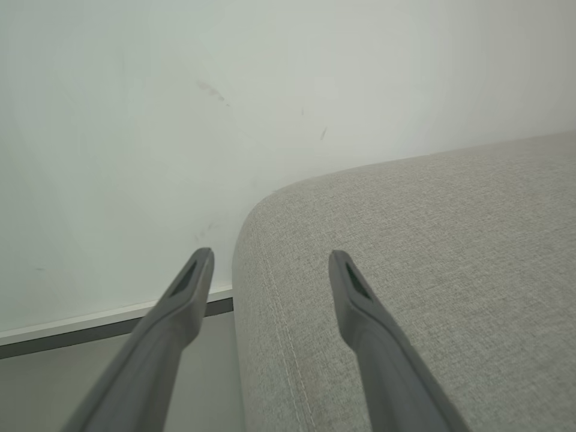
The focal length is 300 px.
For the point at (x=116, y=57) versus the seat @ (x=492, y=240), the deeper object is the point at (x=116, y=57).
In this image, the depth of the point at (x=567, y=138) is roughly 352mm.
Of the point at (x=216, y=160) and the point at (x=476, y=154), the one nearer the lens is the point at (x=476, y=154).
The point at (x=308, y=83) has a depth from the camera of 444mm.
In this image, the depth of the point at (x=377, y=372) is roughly 69mm.
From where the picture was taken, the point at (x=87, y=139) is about 405mm away.
